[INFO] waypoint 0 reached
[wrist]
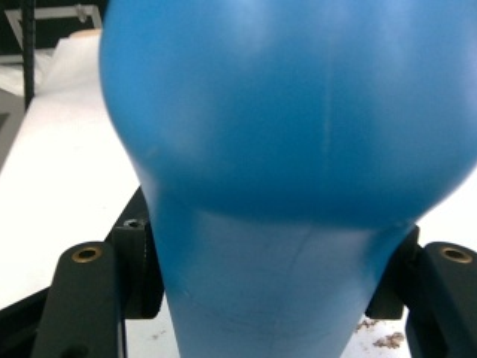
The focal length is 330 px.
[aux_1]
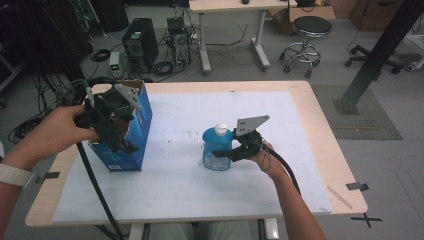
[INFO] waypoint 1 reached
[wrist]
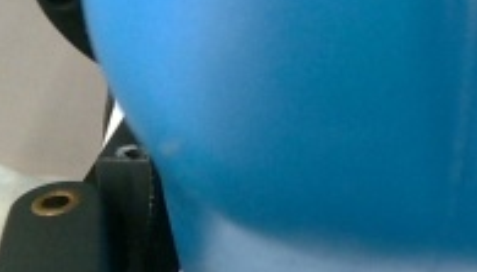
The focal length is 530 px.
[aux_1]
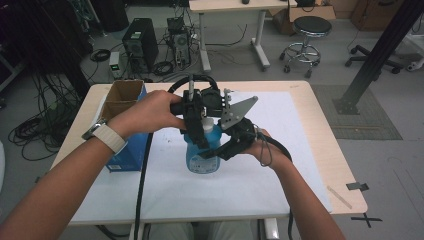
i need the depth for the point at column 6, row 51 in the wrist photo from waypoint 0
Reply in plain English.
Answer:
The camera depth at the point at column 6, row 51 in the wrist photo from waypoint 0 is 1635mm.
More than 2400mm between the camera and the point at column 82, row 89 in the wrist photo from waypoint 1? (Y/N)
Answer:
N.
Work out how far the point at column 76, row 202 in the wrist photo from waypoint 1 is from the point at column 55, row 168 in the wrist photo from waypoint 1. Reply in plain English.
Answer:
The distance from the point at column 76, row 202 in the wrist photo from waypoint 1 to the point at column 55, row 168 in the wrist photo from waypoint 1 is 1067mm.
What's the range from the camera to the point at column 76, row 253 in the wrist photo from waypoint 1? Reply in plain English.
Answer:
The distance between the lens and the point at column 76, row 253 in the wrist photo from waypoint 1 is 67mm.
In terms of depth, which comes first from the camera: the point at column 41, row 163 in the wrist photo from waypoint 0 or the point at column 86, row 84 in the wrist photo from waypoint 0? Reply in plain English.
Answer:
For the point at column 41, row 163 in the wrist photo from waypoint 0 versus the point at column 86, row 84 in the wrist photo from waypoint 0, closer to the camera is the point at column 41, row 163 in the wrist photo from waypoint 0.
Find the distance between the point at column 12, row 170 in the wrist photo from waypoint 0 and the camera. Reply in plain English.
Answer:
The distance from the camera to the point at column 12, row 170 in the wrist photo from waypoint 0 comes out to 255mm.
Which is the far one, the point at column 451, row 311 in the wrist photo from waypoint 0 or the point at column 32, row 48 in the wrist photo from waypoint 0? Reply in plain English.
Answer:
Between the point at column 451, row 311 in the wrist photo from waypoint 0 and the point at column 32, row 48 in the wrist photo from waypoint 0, the one lying at greater depth is the point at column 32, row 48 in the wrist photo from waypoint 0.
